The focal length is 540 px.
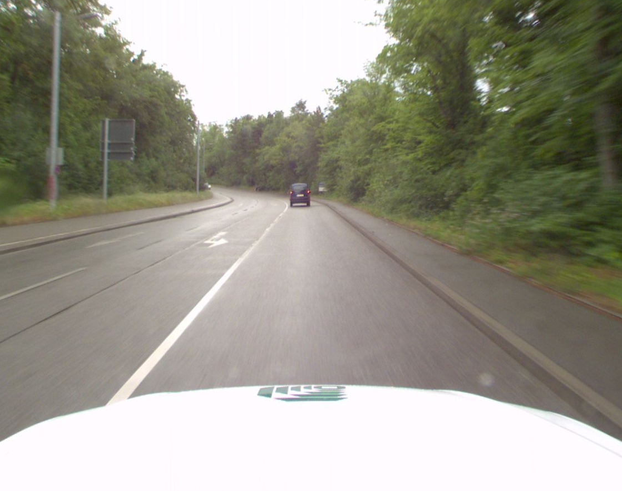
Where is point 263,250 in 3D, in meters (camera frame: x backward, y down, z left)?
(-13.05, 0.09, 1.15)

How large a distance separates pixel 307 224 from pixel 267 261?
36.1ft

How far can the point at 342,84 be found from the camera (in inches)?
2460

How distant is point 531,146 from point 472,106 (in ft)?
21.8

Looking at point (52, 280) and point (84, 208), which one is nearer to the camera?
point (52, 280)

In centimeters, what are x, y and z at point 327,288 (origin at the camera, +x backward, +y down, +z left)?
(-806, 59, -24)

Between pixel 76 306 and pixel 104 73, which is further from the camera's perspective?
pixel 104 73

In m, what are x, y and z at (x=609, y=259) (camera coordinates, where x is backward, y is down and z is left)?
(-8.17, 0.17, -4.38)

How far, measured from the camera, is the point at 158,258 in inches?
461

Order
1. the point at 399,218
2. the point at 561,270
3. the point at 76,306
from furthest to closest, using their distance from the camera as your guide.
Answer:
the point at 399,218, the point at 561,270, the point at 76,306

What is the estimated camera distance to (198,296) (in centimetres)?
754

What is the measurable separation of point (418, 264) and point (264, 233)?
945 cm

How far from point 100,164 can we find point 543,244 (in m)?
28.4

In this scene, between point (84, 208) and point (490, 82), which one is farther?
point (84, 208)

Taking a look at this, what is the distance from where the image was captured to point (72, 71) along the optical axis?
1339 inches

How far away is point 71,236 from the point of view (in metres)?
16.3

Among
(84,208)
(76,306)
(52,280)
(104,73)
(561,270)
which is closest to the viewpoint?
(76,306)

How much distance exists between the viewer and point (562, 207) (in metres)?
10.2

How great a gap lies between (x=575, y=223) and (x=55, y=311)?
8.34 m

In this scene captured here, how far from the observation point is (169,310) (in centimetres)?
678

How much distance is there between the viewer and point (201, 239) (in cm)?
1605

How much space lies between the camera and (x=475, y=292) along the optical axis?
6959 mm

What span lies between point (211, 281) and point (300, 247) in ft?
17.1
